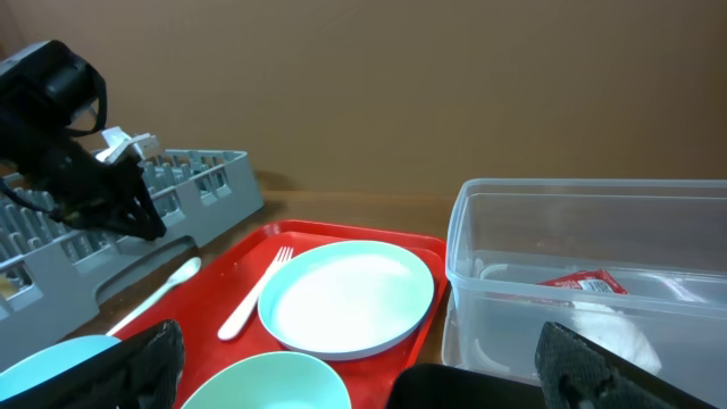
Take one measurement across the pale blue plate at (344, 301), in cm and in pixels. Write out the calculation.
Physical size ≈ 17.9 cm
Edges: (259, 300), (431, 300)
Size in pixels = 431 − 259 = 172 px
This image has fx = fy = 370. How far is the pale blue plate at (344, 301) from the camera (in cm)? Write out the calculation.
Depth = focal length × physical size / size in pixels = 370 × 17.9 / 172 = 38.5 cm
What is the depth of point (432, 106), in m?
0.563
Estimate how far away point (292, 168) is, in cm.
70.2
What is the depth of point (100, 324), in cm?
39.9
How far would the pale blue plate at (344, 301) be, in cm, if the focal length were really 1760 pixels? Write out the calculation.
Depth = focal length × physical size / size in pixels = 1760 × 17.9 / 172 = 183.2 cm
